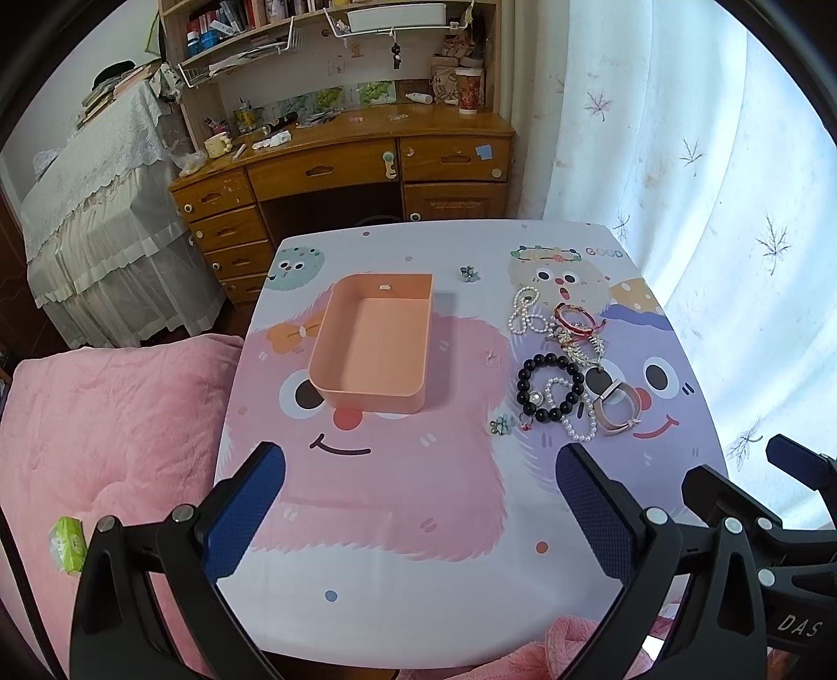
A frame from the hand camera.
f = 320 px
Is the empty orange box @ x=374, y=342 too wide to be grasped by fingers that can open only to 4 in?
Yes.

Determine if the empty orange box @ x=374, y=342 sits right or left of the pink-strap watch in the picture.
Left.

